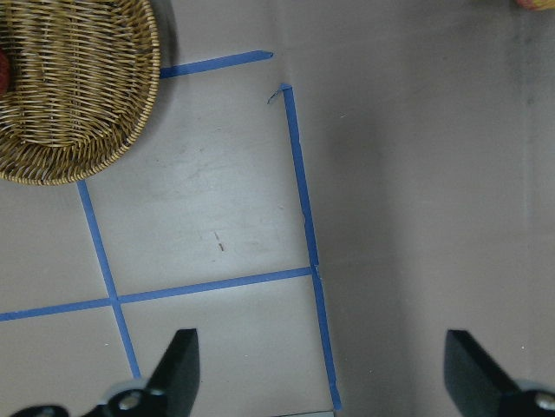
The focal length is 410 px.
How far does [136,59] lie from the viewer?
396mm

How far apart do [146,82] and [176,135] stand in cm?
6.2

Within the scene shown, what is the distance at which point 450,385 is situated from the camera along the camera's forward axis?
12.7cm

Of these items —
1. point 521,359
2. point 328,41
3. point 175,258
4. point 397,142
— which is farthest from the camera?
point 521,359

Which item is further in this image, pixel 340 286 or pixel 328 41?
pixel 340 286

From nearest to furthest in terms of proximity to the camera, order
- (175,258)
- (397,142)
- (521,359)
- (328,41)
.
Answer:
(328,41) < (397,142) < (175,258) < (521,359)

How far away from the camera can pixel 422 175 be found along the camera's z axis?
1.434 feet

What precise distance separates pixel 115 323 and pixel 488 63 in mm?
504

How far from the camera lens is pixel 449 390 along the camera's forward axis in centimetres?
12.8

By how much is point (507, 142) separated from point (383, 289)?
0.686ft

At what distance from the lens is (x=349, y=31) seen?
1.309 feet

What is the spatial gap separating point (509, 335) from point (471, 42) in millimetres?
342

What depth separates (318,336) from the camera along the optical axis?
0.49 metres

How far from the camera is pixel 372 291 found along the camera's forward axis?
18.66 inches

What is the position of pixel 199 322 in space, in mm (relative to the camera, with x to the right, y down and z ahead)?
(-103, 138, 487)

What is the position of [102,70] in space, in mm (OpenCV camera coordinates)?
(-182, -136, 404)

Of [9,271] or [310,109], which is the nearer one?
[310,109]

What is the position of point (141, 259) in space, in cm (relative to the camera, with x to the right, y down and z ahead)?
(-16.4, 5.9, 46.5)

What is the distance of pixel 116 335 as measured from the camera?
0.49 m

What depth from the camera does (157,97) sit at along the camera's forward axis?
41.7 cm

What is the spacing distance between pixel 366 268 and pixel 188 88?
0.28 meters

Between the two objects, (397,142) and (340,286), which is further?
(340,286)

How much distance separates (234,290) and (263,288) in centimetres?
3.4
